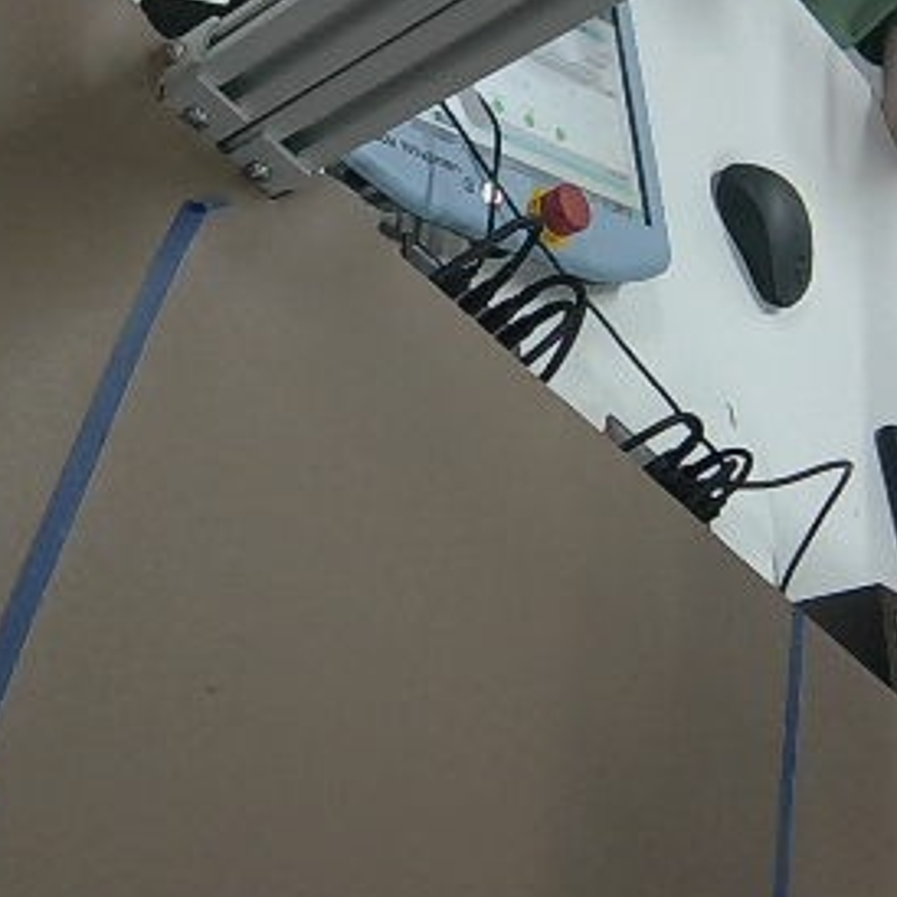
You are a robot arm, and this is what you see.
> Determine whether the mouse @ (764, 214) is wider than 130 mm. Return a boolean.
false
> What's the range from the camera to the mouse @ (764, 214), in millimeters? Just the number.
1065
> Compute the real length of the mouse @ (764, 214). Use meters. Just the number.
0.103
